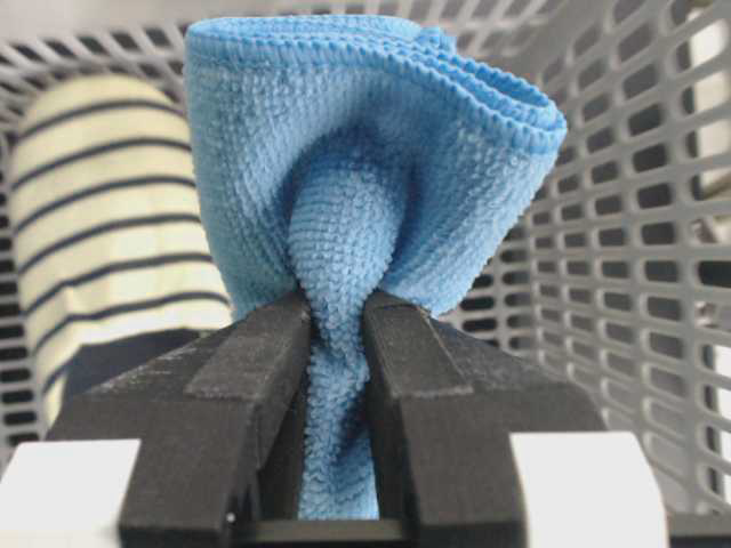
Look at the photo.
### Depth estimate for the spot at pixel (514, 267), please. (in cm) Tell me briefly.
46.3 cm.

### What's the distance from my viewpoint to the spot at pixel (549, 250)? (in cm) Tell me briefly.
42.5 cm or so.

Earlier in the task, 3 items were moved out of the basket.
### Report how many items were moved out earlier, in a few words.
3 items

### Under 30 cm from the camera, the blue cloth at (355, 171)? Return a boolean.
True

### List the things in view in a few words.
Blue cloth, striped fabric, grey plastic basket, black gripper fingers.

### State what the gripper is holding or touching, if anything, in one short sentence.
The gripper is pinching a light blue cloth between its black fingers.

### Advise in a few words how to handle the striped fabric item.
Grasp a fold and lift gently.

